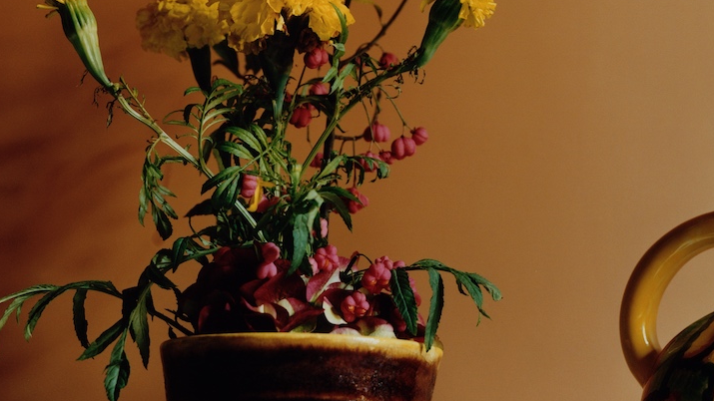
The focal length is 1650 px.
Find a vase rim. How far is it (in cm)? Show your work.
Pixel: (306, 342)
Opposite edges: (166, 340), (440, 347)
Apparent size = sqrt((440 - 166)^2 + (347 - 340)^2) = 274 px
True size ≈ 14.2 cm
Distance = focal length * true size / apparent size = 1650 * 14.2 / 274 = 85.5 cm
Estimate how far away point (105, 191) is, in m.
1.081
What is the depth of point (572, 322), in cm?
104.2
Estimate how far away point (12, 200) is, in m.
1.078
